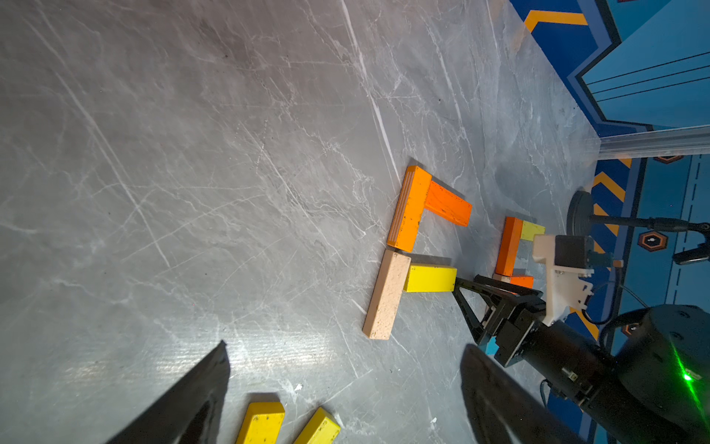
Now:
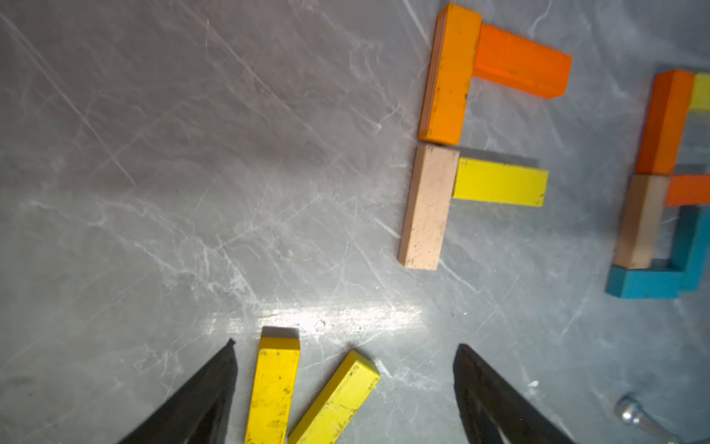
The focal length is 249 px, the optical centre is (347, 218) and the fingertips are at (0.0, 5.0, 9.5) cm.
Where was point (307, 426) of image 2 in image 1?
out of view
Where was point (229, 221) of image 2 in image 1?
[244, 301]
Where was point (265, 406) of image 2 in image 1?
out of view
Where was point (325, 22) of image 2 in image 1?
[342, 160]
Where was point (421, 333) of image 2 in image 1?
[369, 387]
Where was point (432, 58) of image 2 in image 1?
[401, 193]
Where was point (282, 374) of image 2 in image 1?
[267, 437]
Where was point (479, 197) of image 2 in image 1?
[419, 289]
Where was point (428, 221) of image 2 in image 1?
[388, 304]
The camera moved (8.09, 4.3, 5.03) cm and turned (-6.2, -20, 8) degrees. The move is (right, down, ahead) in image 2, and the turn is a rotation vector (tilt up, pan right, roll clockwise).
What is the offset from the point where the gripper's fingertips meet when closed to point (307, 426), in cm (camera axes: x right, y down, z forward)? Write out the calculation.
Same point in image 1: out of view, so can't triangulate
Depth ≈ 19.9 cm
Right of the camera ≈ -3.1 cm
Down from the camera ≈ 15.6 cm
From the fingertips = (right, down, depth) − fingertips = (-3.1, 15.6, 19.9) − (0.0, 5.0, 9.5) = (-3.1, 10.6, 10.4) cm
Between the fingers? no
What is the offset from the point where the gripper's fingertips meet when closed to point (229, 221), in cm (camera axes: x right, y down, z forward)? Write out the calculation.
Same point in image 1: (244, 301)
Lens distortion: small
Corrected for the turn = (244, 301) rotated by (6.2, 20, -8) degrees = (347, 274)
Parallax in x = 347 − 229 = 118 px
Pixels from centre = 347 − 347 = 0 px
Depth = (focal length × move right − pixels from centre × move ahead) / parallax = (249 × 8.09 − 0 × 5.03) / 118 = (2014.41 − 0) / 118 = 2014.41 / 118 = 17.1 cm
Right of the camera = (x − centre x) × depth / focal length = (229 − 347) × 17.1 / 249 = -8.1 cm
Down from the camera = (y − centre y) × depth / focal length = (221 − 218) × 17.1 / 249 = 0.2 cm
From the fingertips = (right, down, depth) − fingertips = (-8.1, 0.2, 17.1) − (0.0, 5.0, 9.5) = (-8.1, -4.8, 7.6) cm
Between the fingers? no
